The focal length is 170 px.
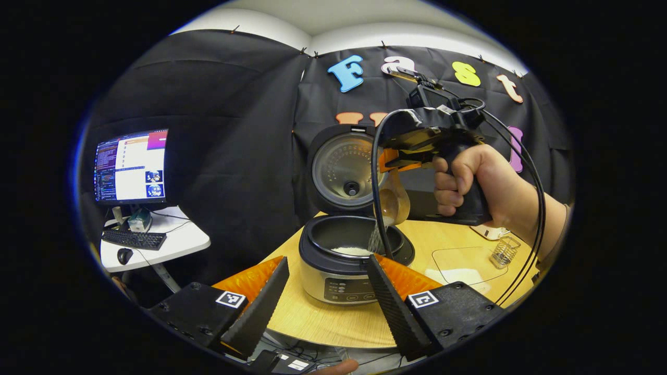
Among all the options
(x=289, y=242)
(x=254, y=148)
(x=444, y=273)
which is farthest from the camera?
(x=254, y=148)

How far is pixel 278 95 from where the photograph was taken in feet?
2.68

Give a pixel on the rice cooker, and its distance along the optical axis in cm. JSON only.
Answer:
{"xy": [341, 281], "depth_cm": 19.6}

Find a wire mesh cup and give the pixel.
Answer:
[504,251]

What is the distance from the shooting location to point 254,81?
67.1 cm

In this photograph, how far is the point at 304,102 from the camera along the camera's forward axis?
901 millimetres

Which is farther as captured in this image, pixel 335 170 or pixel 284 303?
pixel 335 170

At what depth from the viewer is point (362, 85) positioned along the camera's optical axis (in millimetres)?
773

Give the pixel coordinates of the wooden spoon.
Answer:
(394,204)

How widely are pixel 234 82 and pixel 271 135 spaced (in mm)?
444

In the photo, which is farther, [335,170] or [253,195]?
[253,195]

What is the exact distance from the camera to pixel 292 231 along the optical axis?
101.1 centimetres

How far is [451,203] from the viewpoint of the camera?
0.15 meters

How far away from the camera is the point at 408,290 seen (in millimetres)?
77

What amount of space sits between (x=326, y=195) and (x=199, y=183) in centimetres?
73.7

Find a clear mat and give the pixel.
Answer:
(464, 263)

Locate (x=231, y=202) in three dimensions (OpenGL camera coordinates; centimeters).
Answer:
(-55.2, -8.2, -78.2)

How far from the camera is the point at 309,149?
0.34 m

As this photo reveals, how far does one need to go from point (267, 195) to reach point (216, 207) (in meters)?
0.31

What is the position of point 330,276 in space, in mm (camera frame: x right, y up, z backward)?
(-3, -137, -198)

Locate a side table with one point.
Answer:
(172, 239)

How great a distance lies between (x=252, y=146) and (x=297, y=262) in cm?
72.3
